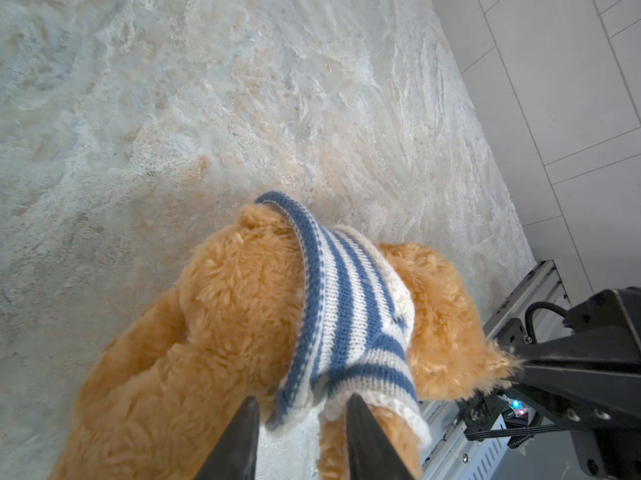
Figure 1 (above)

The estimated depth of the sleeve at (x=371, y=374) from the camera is 10 cm.
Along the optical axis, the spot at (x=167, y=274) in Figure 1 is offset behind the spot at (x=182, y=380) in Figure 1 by 11 cm.
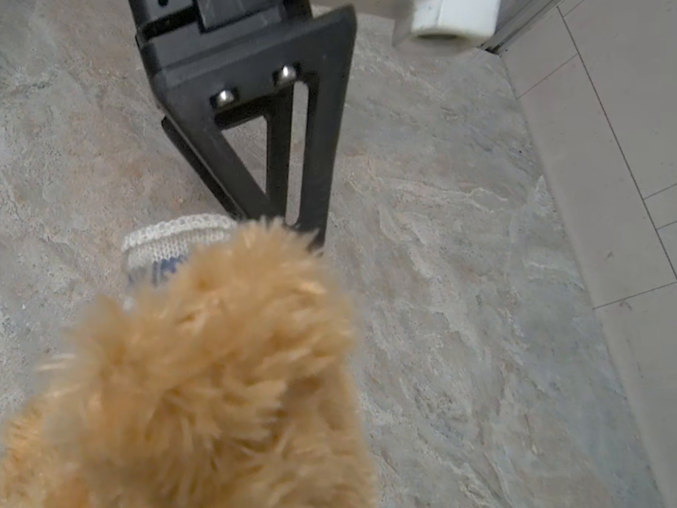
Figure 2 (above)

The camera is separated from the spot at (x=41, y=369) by 28 cm.
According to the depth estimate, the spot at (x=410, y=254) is 55 cm from the camera.
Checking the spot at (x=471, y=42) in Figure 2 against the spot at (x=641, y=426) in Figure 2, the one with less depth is the spot at (x=471, y=42) in Figure 2.
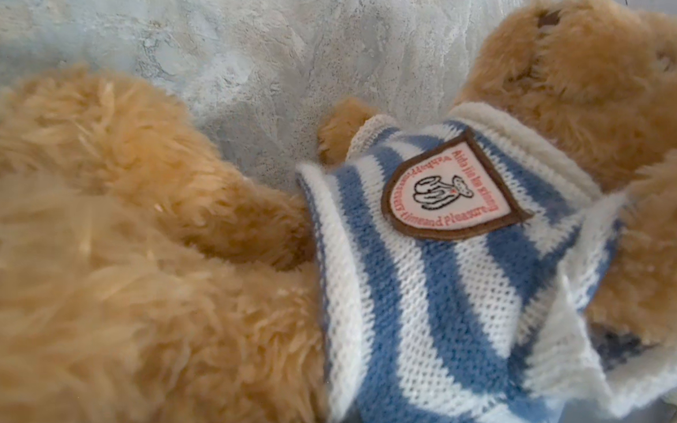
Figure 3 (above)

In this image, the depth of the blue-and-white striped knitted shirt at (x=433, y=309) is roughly 9 cm.
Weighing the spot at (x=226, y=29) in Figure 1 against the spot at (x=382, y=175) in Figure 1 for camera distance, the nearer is the spot at (x=226, y=29) in Figure 1.
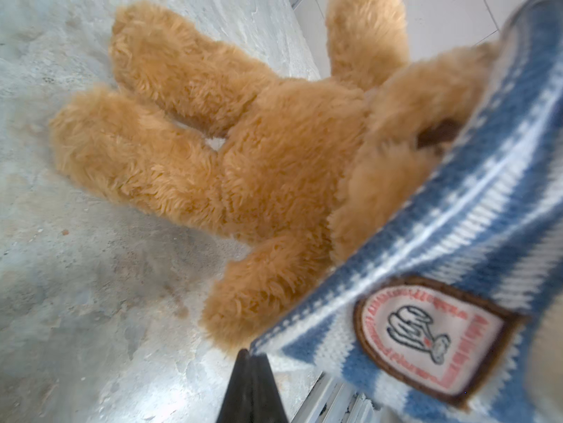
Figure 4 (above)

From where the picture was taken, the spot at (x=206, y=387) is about 17 cm away.
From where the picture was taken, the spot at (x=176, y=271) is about 18 cm away.
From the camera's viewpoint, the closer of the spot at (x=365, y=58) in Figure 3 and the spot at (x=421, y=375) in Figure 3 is the spot at (x=421, y=375) in Figure 3.
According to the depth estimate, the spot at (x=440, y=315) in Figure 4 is 7 cm from the camera.
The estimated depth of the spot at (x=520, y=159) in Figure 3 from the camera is 12 cm.
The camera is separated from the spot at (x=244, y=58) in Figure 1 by 30 cm.
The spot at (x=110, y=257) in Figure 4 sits 15 cm from the camera.
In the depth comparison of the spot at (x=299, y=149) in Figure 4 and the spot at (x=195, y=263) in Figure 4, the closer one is the spot at (x=299, y=149) in Figure 4.
